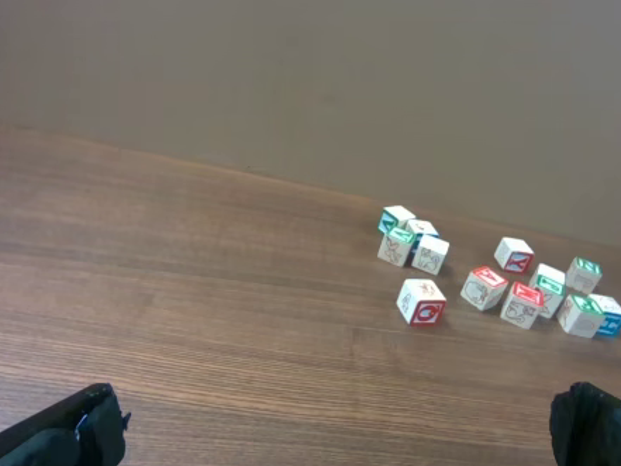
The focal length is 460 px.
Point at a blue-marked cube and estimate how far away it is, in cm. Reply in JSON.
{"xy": [617, 316], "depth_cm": 46.6}
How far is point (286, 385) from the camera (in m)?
0.323
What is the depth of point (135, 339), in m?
0.324
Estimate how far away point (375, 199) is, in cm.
64.6
